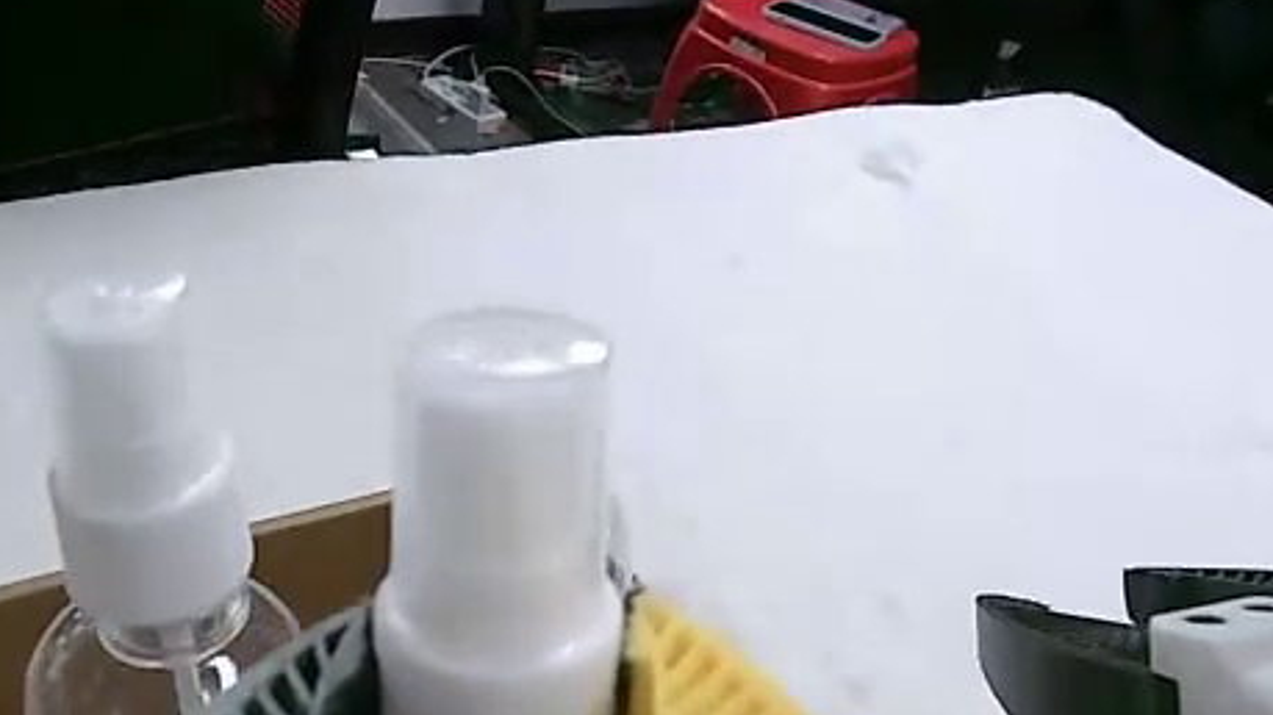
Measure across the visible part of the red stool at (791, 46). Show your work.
True size ≈ 30.6 cm
Opposite edges: (673, 60), (913, 33)
Apparent size = √((913 - 673)² + (60 - 33)²) = 242 px
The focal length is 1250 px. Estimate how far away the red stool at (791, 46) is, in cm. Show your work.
Depth = focal length × true size / apparent size = 1250 × 30.6 / 242 = 158.1 cm
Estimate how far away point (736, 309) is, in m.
0.451
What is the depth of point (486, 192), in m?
0.499
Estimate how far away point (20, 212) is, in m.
0.446
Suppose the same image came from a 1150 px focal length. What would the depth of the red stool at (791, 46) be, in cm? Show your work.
Depth = focal length × true size / apparent size = 1150 × 30.6 / 242 = 145.4 cm
